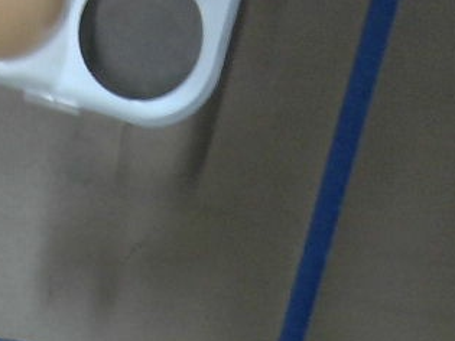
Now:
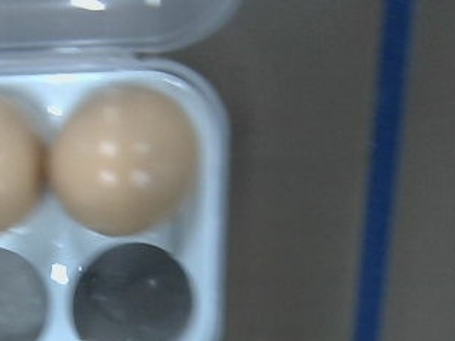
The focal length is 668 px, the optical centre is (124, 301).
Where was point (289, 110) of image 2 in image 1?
out of view
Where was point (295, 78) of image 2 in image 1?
out of view
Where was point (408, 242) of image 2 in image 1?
[412, 52]
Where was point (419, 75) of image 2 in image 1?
out of view
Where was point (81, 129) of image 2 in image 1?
out of view
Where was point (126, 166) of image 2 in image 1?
out of view
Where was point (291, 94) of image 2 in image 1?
out of view
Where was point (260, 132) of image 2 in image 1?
out of view
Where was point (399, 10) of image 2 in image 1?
out of view
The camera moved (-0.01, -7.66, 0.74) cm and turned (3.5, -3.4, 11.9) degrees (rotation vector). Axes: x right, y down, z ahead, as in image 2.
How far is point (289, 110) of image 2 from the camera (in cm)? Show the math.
Same point in image 1: out of view, so can't triangulate
Depth by eye: about 22.9 cm
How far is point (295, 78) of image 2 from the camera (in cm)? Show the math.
Same point in image 1: out of view, so can't triangulate
Depth by eye: about 22.7 cm
